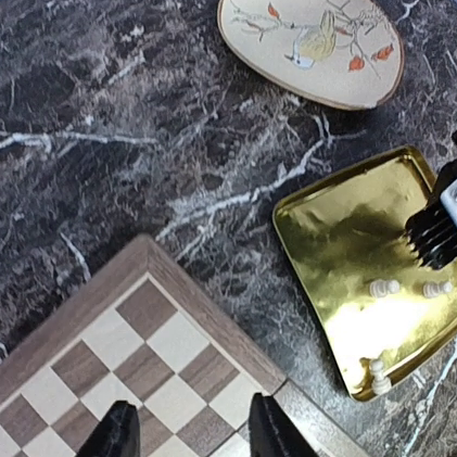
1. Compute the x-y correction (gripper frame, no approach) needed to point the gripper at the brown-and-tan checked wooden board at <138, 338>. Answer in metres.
0.035 metres to the left, 0.082 metres down
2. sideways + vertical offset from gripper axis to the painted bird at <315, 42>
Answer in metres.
0.124 metres to the right, 0.112 metres up
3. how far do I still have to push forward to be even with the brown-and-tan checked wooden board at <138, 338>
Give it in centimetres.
approx. 12.1 centimetres
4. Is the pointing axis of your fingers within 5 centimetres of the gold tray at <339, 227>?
no
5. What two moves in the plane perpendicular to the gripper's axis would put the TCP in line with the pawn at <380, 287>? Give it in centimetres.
15.1 centimetres to the right, 7.1 centimetres down
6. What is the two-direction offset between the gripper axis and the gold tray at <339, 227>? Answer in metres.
0.121 metres to the right, 0.037 metres down
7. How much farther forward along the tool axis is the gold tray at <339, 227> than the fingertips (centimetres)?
approx. 19.7 centimetres
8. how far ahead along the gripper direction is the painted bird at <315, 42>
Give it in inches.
approx. 12.1 inches
